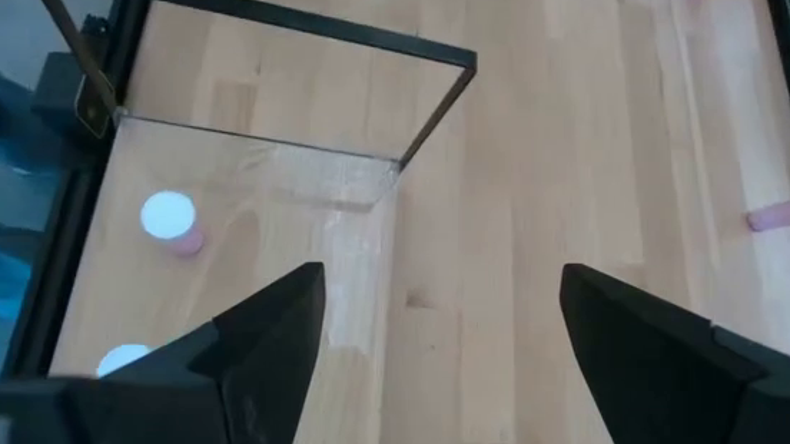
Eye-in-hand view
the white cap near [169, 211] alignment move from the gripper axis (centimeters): left 13.1; down 3.1
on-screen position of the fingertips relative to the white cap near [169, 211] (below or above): below
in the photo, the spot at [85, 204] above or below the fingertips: above
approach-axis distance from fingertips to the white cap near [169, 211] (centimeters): 13.4
